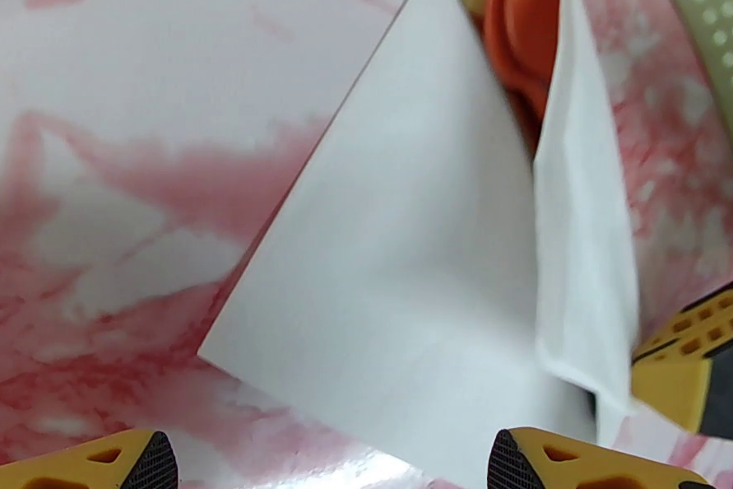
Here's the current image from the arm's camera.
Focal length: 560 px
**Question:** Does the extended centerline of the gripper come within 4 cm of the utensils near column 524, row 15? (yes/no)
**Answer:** no

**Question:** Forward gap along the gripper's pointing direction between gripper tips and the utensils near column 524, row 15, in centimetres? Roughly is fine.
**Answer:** The utensils near column 524, row 15: 13 cm.

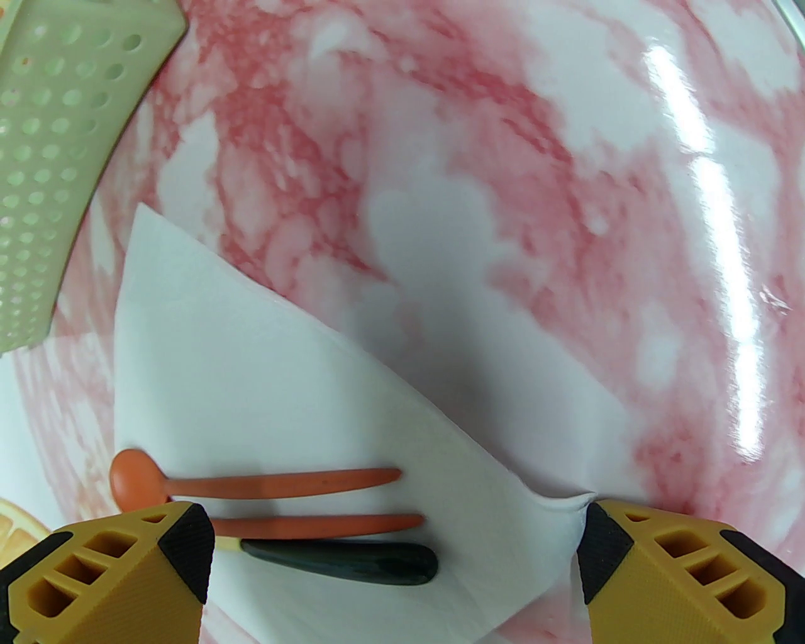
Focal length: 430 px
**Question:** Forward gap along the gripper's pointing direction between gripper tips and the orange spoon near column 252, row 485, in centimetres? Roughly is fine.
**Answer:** The orange spoon near column 252, row 485: 4 cm.

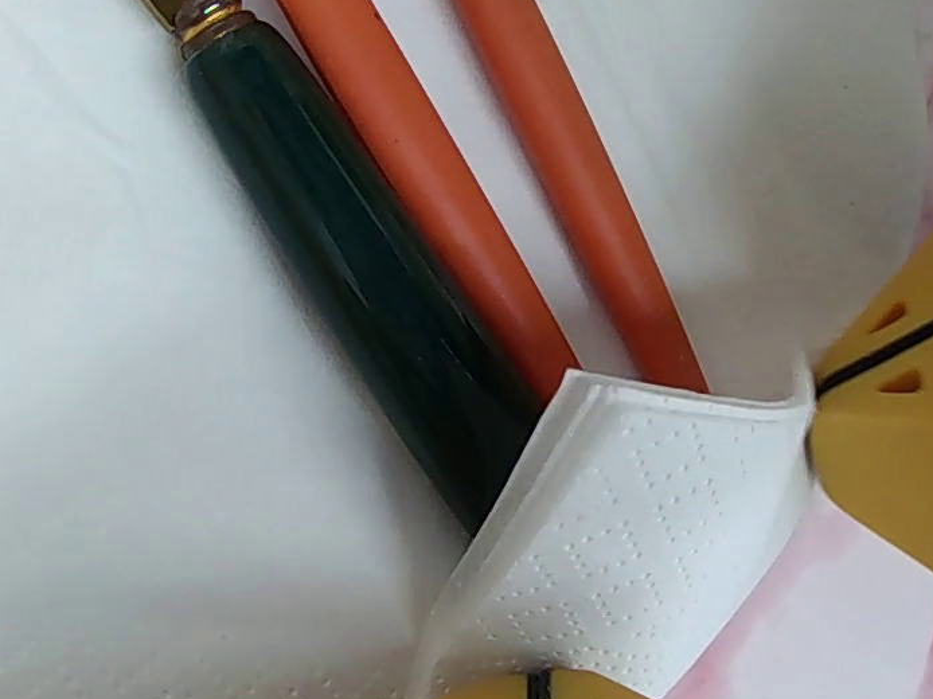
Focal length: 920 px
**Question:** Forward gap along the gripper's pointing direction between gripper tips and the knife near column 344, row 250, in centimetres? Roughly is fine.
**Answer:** The knife near column 344, row 250: 1 cm.

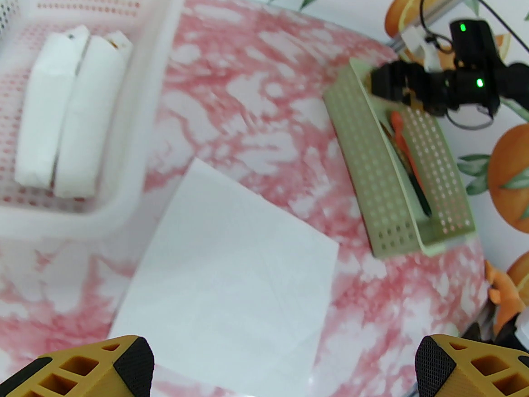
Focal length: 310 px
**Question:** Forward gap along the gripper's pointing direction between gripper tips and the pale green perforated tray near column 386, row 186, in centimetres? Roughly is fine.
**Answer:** The pale green perforated tray near column 386, row 186: 27 cm.

